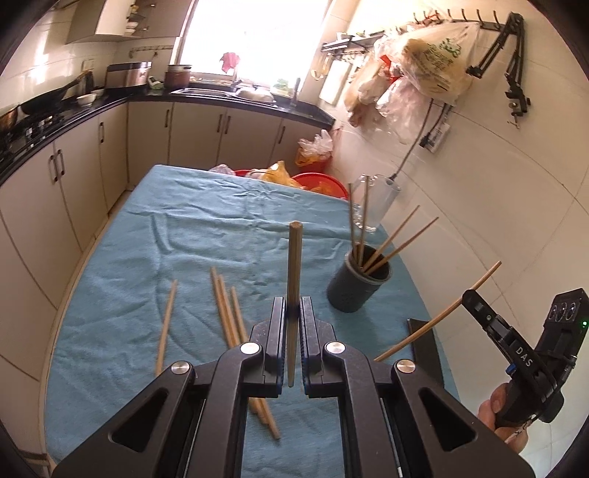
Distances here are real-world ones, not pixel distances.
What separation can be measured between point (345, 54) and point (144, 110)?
1462mm

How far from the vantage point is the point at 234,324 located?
30.3 centimetres

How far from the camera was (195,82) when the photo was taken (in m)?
1.391

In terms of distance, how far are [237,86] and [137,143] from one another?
2.758 feet

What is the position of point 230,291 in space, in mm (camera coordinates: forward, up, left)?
(346, -73, 99)

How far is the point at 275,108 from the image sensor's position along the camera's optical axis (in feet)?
4.252

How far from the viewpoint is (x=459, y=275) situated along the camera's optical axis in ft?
1.599

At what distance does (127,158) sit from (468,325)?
2.054 metres

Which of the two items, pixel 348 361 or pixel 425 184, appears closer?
pixel 348 361

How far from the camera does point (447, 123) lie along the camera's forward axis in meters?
0.522

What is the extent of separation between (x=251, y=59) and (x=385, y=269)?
197.8cm

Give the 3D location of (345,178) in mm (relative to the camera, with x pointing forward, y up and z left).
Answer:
(1170, 362, -283)

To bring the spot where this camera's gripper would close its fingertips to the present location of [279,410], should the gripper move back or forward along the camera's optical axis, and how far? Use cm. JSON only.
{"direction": "forward", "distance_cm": 10.1}

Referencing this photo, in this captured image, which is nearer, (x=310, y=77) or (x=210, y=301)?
(x=210, y=301)

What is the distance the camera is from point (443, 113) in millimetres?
529

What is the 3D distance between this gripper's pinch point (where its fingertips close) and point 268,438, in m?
0.212

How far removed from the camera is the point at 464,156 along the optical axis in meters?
0.479

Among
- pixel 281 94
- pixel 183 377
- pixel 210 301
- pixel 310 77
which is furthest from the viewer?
pixel 281 94

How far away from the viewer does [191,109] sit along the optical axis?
115.0cm

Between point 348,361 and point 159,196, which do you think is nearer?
point 348,361

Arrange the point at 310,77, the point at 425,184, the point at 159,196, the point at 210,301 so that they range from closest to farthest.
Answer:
the point at 210,301 → the point at 159,196 → the point at 425,184 → the point at 310,77

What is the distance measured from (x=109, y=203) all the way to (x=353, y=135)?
5.312 ft

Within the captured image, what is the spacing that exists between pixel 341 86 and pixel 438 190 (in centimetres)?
114.5

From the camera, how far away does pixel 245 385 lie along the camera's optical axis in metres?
0.066

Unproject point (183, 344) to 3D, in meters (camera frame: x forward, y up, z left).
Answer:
(0.256, -0.132, 0.145)

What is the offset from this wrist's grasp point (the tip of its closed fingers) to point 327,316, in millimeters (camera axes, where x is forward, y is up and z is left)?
(240, -87, -60)

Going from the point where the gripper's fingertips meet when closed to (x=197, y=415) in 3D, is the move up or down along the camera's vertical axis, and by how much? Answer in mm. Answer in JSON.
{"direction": "down", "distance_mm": 23}
